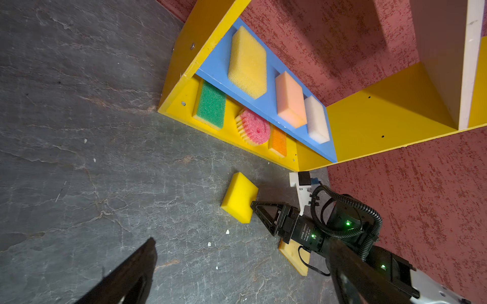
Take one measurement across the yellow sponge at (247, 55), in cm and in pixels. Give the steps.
Real size ≈ 11.8 cm
Edges: (247, 31), (247, 93)
Size in the image = 93 − 31 = 62 px
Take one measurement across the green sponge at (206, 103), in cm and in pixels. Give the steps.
Real size ≈ 7.2 cm
Edges: (195, 101), (225, 107)
Size in the image = √((225 − 195)² + (107 − 101)²) = 31 px
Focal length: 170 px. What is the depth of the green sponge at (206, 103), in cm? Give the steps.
Depth = focal length × real size / size in the image = 170 × 7.2 / 31 = 39.5 cm
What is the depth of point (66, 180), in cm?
22.5
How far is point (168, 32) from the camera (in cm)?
41.3
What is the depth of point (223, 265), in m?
0.339
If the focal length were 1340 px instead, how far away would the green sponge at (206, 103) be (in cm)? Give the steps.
Depth = focal length × real size / size in the image = 1340 × 7.2 / 31 = 311.2 cm
